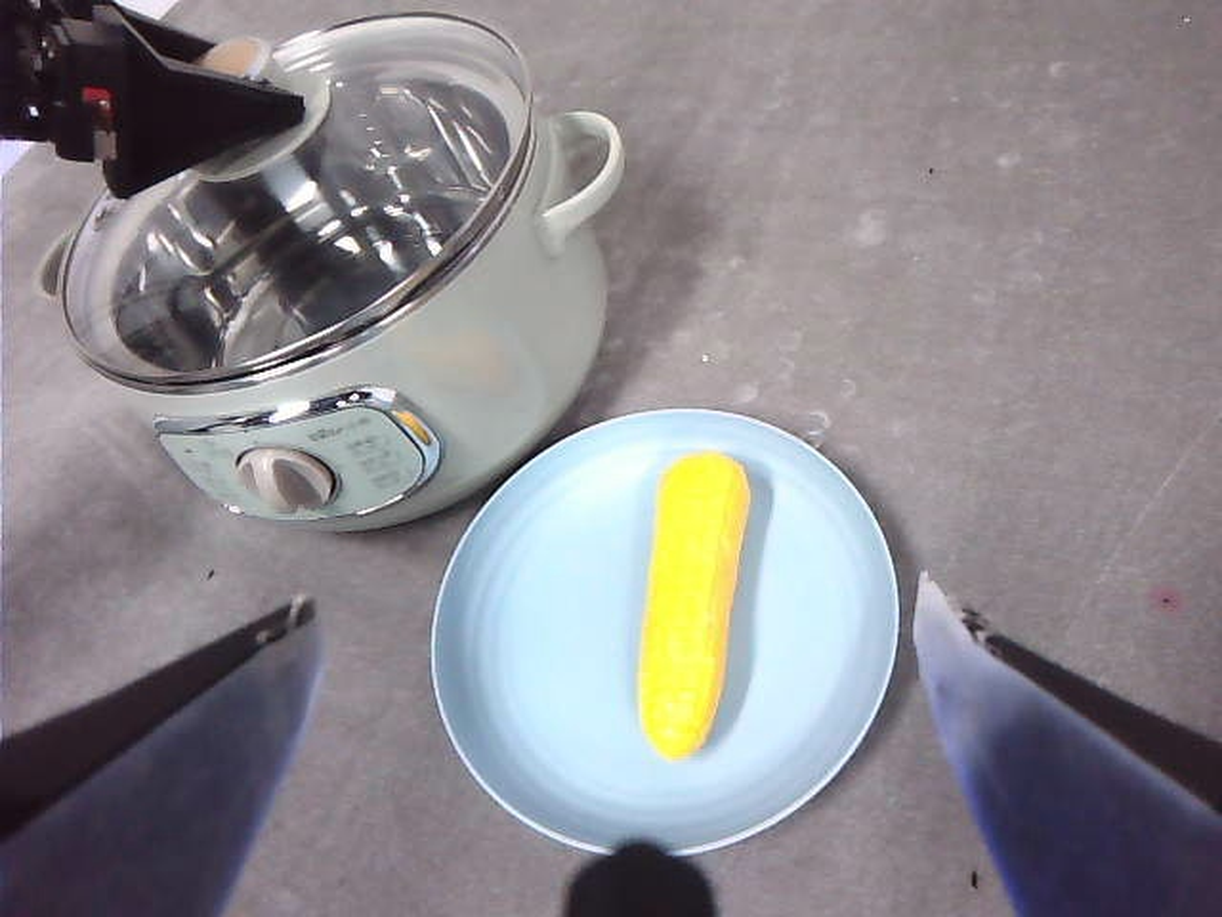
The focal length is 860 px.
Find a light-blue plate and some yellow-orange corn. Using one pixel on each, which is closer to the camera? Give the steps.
Light-blue plate: pixel (537, 631), depth ≈ 39.0 cm
Yellow-orange corn: pixel (692, 595), depth ≈ 35.1 cm
Compare the depths: 35.1 < 39.0
Closer to the camera: yellow-orange corn
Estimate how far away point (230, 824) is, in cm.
10.4
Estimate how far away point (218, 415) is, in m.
0.352
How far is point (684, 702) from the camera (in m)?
0.331
